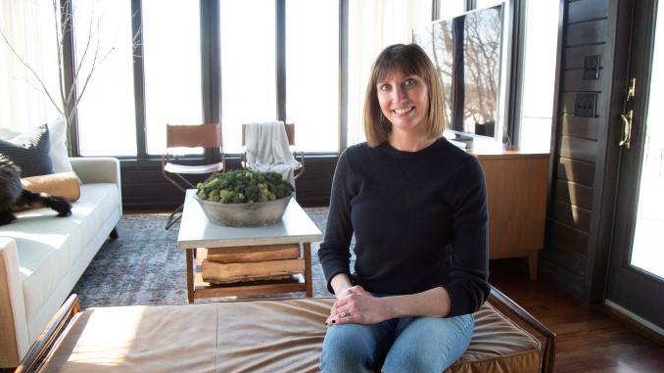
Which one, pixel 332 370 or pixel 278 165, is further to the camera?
pixel 278 165

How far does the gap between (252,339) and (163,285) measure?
1.72 metres

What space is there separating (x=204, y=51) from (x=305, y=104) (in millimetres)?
1114

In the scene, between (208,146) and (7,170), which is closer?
(7,170)

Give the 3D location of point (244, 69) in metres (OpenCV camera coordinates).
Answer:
(-0.87, -1.16, 5.22)

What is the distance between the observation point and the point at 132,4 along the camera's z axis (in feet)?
16.2

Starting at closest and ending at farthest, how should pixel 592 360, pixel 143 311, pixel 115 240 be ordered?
pixel 143 311 → pixel 592 360 → pixel 115 240

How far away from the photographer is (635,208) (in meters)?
2.58

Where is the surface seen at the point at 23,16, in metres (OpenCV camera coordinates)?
(-2.68, -1.48, 4.58)

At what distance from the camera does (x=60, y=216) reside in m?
2.88

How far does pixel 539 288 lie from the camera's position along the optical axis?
309cm

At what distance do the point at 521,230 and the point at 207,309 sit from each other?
6.80ft

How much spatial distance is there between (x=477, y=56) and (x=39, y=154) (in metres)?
2.84

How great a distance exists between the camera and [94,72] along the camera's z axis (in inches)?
196

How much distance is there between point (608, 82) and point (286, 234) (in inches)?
67.4

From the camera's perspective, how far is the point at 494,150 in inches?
132

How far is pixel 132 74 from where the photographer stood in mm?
5034

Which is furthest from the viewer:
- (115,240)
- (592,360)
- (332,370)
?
(115,240)

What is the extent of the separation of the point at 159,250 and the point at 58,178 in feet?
2.78

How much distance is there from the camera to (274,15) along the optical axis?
17.1 feet

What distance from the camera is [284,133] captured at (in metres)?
4.75

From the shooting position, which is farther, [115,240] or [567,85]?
[115,240]

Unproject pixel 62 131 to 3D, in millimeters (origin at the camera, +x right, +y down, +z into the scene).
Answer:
(-1861, -378, 3642)
